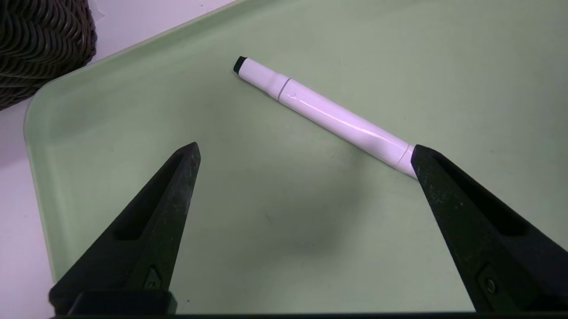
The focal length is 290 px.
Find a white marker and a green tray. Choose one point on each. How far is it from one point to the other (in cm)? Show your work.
White marker: at (348, 125), depth ~ 16.8 cm
Green tray: at (312, 238), depth ~ 18.0 cm
Offset in the image plane ~ 7.2 cm
Depth offset = 18.0 - 16.8 = 1.2 cm
Distance = sqrt(offset in the image plane**2 + depth offset**2) = sqrt(7.2**2 + 1.2**2) = 7.3 cm
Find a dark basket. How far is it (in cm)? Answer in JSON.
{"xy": [48, 36], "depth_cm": 17.6}
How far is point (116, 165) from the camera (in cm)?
20.9
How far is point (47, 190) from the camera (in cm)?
21.3
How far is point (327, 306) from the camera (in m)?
0.176
